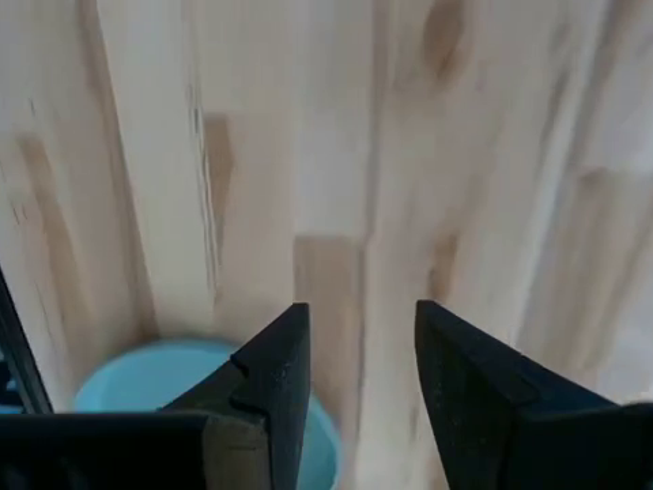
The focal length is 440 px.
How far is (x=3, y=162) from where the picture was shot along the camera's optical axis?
0.774ft

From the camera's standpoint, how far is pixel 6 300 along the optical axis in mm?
279

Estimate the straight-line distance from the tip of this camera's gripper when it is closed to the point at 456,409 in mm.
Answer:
34

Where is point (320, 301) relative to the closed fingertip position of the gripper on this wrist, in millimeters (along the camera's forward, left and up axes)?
(151, 13, -14)

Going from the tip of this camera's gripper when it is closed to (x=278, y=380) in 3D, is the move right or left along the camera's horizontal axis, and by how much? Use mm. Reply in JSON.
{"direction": "left", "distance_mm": 17}

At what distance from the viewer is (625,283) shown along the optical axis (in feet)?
0.786

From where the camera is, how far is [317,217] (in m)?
0.236

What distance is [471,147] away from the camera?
0.213 m

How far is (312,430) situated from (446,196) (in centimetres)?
18.3

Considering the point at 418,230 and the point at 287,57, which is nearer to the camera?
the point at 287,57

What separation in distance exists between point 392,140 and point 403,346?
0.414ft

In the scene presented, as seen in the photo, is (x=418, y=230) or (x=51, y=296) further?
(x=51, y=296)

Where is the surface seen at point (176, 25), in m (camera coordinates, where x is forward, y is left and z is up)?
(0.199, 0.068, 0.100)

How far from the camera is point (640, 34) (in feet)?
0.611

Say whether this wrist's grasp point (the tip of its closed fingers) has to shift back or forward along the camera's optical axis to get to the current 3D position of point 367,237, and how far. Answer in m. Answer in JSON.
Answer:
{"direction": "forward", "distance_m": 0.130}

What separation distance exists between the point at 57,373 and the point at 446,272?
27.2 centimetres

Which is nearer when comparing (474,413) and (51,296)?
(474,413)

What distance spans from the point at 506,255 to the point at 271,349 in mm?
192

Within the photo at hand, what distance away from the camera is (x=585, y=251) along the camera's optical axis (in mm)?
233

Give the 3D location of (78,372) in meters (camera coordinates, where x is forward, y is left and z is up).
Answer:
(0.303, 0.172, -0.088)

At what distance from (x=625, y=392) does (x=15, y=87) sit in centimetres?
38.4

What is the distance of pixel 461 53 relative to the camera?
195 millimetres

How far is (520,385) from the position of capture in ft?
0.215

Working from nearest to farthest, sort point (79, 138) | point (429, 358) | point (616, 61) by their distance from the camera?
point (429, 358)
point (616, 61)
point (79, 138)

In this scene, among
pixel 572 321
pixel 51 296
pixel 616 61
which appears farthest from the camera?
pixel 51 296

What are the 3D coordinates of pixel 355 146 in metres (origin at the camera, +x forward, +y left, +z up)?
(0.217, -0.014, 0.048)

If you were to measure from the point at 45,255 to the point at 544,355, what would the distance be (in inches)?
12.01
